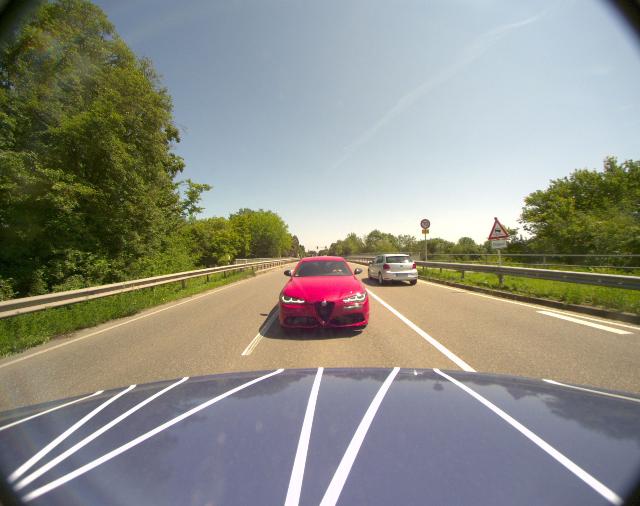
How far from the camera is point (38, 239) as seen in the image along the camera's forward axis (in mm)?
7266

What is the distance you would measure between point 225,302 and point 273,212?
2457 inches

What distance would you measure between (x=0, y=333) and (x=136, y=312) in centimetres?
221

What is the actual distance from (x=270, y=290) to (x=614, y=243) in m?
22.1

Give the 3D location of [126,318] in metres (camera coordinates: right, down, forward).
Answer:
(-5.09, 1.63, 5.86)

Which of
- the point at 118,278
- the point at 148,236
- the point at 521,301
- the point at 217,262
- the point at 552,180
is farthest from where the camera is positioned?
the point at 217,262

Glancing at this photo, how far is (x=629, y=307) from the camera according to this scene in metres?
5.13

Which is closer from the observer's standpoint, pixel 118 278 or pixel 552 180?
pixel 118 278

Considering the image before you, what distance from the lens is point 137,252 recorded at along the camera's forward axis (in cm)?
951

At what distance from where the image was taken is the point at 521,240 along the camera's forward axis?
23.7 meters

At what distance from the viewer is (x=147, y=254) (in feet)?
35.7

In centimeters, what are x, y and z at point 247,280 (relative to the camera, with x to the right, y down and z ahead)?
(-493, 167, 1499)

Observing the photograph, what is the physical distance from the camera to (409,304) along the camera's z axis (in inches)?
280

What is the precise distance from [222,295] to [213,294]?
17.4 inches

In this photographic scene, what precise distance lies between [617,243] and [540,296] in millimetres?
17376

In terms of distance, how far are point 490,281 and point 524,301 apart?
3.20 metres

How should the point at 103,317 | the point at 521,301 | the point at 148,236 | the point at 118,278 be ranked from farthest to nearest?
the point at 148,236, the point at 118,278, the point at 521,301, the point at 103,317

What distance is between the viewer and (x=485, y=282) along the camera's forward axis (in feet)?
31.6

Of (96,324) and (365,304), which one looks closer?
(365,304)

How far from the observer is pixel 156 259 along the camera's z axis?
12813 mm

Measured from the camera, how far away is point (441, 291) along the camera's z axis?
362 inches

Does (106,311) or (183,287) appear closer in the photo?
(106,311)

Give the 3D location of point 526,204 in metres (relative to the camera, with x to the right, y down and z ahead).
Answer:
(22.05, -5.45, 24.19)
